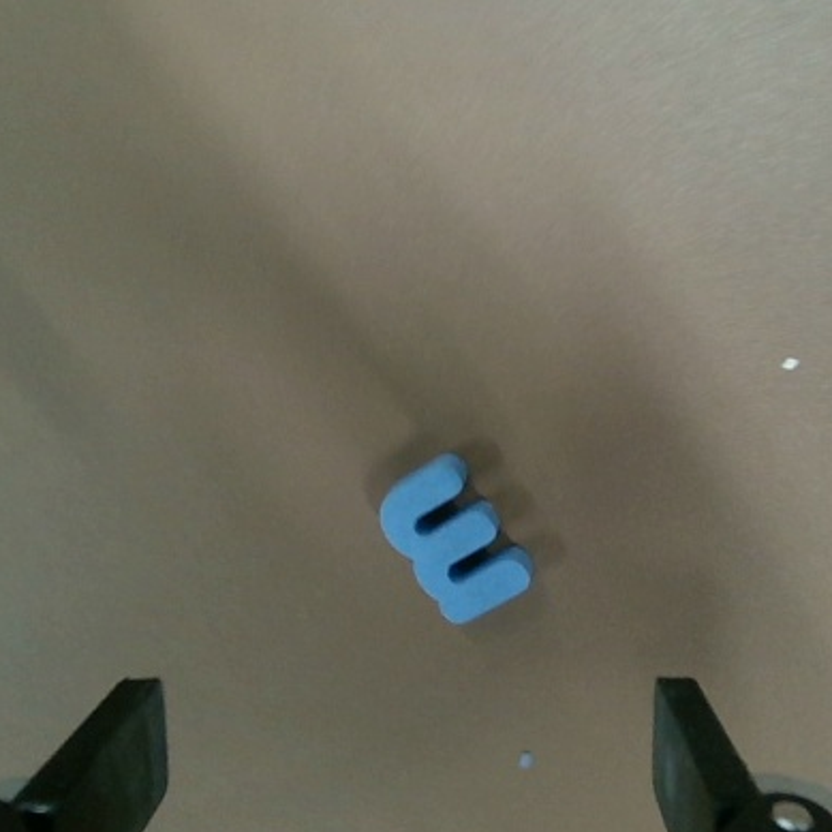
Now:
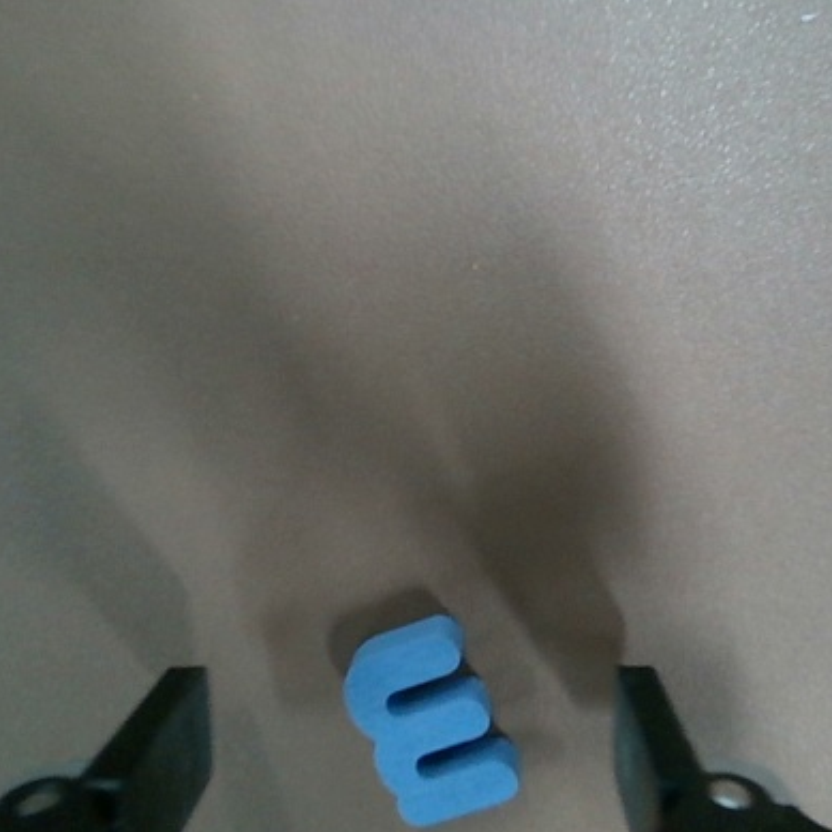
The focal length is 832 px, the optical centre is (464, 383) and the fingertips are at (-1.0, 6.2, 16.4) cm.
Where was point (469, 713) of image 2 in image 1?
[479, 525]
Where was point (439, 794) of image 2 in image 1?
[470, 594]
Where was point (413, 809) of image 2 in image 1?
[453, 610]
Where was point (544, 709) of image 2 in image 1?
[545, 518]
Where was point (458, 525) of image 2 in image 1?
[473, 390]
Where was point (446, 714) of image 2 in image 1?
[461, 527]
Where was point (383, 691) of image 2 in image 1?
[410, 517]
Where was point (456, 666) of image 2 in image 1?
[462, 488]
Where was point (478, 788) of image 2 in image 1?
[498, 584]
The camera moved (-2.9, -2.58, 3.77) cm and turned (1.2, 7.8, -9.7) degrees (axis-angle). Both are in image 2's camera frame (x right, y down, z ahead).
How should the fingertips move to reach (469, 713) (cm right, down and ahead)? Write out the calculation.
Same point in image 1: (479, 525)
Lens distortion: small
Without the rotation = (479, 525) rotated by (-1.2, -7.8, 9.7) degrees = (340, 535)
Shift in y = 535 - 713 = -178 px
Pixels from centre = 535 - 383 = 152 px
Depth = (focal length * move down - pixels from centre * move ahead) / shift = (832 * (-2.58) - 152 * 3.77) / (-178) = (-2146.56 - 573.04) / (-178) = -2719.6 / (-178) = 15.3 cm
Right of the camera = (x - centre x) * depth / focal length = (469 - 464) * 15.3 / 832 = 0.1 cm
Down from the camera = (y - centre y) * depth / focal length = (713 - 383) * 15.3 / 832 = 6.1 cm
From the fingertips = (right, down, depth) - fingertips = (0.1, 6.1, 15.3) - (-1.0, 6.2, 16.4) = (1.1, -0.1, -1.1) cm
If I closed now, would that point be between the fingertips? yes
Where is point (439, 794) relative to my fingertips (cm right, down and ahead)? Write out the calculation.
Same point in image 1: (470, 594)
Lens distortion: small
Without the rotation = (470, 594) rotated by (-1.2, -7.8, 9.7) degrees = (318, 603)
Shift in y = 603 - 794 = -191 px
Pixels from centre = 603 - 383 = 220 px
Depth = (focal length * move down - pixels from centre * move ahead) / shift = (832 * (-2.58) - 220 * 3.77) / (-191) = (-2146.56 - 829.4) / (-191) = -2975.96 / (-191) = 15.6 cm
Right of the camera = (x - centre x) * depth / focal length = (439 - 464) * 15.6 / 832 = -0.5 cm
Down from the camera = (y - centre y) * depth / focal length = (794 - 383) * 15.6 / 832 = 7.7 cm
From the fingertips = (right, down, depth) - fingertips = (-0.5, 7.7, 15.6) - (-1.0, 6.2, 16.4) = (0.5, 1.5, -0.8) cm
If I closed now, would that point be between the fingertips? maybe
